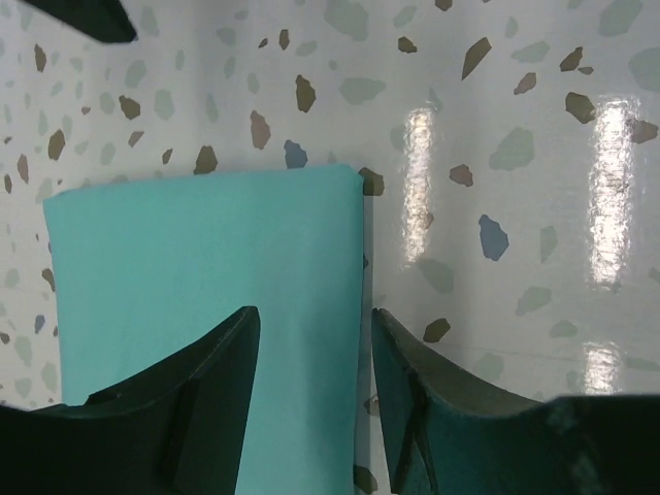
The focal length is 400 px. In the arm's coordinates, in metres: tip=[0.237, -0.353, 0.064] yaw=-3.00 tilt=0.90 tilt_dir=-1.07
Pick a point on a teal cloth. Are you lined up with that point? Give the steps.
Teal cloth: at (157, 258)
Going straight down, the gripper lands at: (348, 304)
Offset right in the picture ≈ -0.108 m
Offset up in the picture ≈ 0.018 m
Picture right, in the arm's axes = (cos(yaw), sin(yaw)) = (cos(-3.00), sin(-3.00)) = (-0.990, -0.141)
Picture up, in the arm's axes = (-sin(yaw), cos(yaw)) = (0.141, -0.990)
Move = offset right × picture right + offset up × picture up = -0.108 × (-0.990, -0.141) + 0.018 × (0.141, -0.990) = (0.109, -0.003) m
Target = tip + move = (0.237, -0.353) + (0.109, -0.003) = (0.346, -0.356) m
Distance to move = √(0.109² + (-0.003)²) = 0.109 m
Lined up (within 0.02 m)? 0.109 ≥ 0.02, so no
